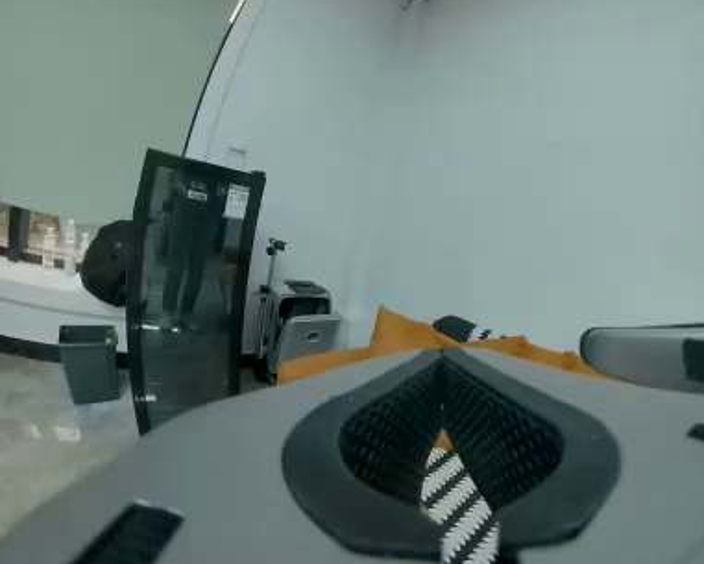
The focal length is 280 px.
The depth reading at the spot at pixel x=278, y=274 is 1.7 metres.
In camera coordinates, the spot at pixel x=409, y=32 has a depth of 1.5 metres.
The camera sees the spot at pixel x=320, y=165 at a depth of 1.6 metres.
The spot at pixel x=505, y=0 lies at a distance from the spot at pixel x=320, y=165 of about 1.5 metres.
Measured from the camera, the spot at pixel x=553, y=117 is 0.8 metres away.
